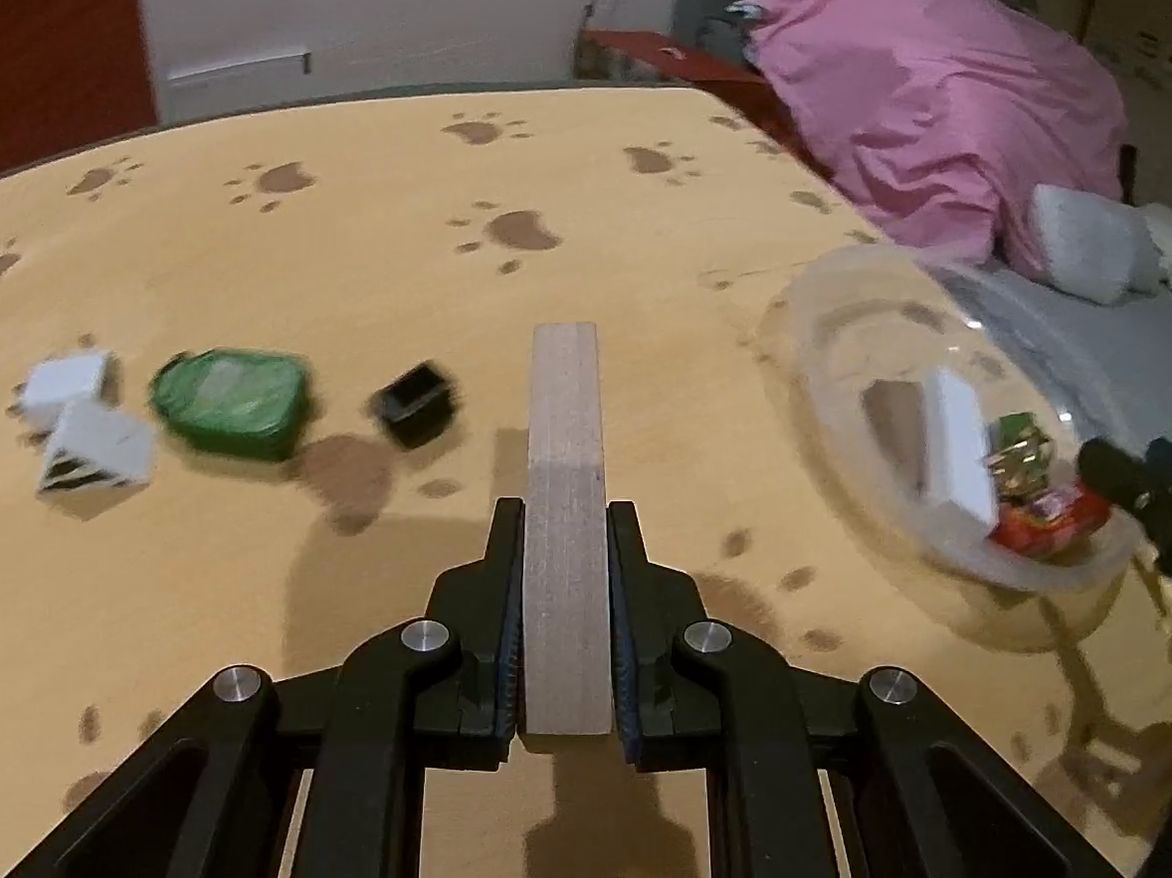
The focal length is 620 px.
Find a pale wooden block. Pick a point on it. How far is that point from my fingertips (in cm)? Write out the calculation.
Where the fingertips would meet: pixel (560, 520), depth ≈ 13.1 cm
Pale wooden block: pixel (567, 660), depth ≈ 9.0 cm
Forward = object depth − fingertip depth = 9.0 − 13.1 = -4.1 cm
Right of the fingertips ≈ 0.1 cm
Down from the fingertips ≈ 1.3 cm
Total distance = √(forward² + right² + down²) = √((-4.1)² + 0.1² + 1.3²) = 4.3 cm
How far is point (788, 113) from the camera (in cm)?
138.8
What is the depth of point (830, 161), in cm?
127.4
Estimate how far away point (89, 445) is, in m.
0.18
